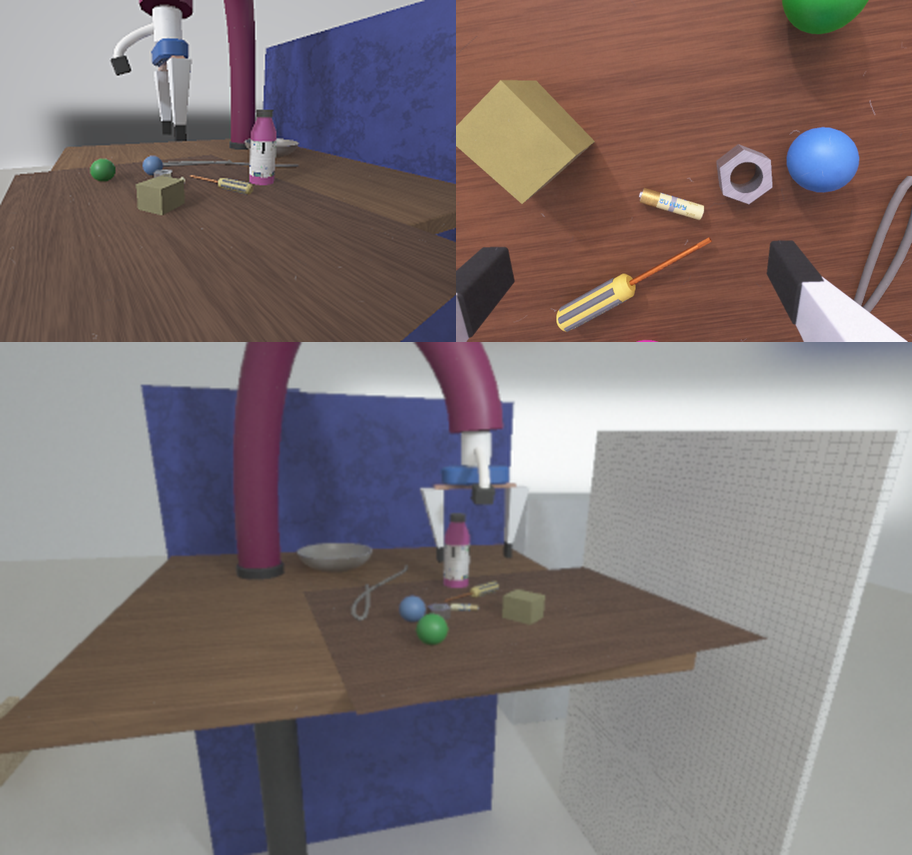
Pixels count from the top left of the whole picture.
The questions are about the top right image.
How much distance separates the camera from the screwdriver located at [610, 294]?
roughly 200mm
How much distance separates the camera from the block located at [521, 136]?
roughly 146mm
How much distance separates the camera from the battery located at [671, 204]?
roughly 189mm
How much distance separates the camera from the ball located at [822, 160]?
roughly 154mm
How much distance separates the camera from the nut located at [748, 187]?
roughly 188mm
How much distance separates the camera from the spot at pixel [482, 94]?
roughly 174mm
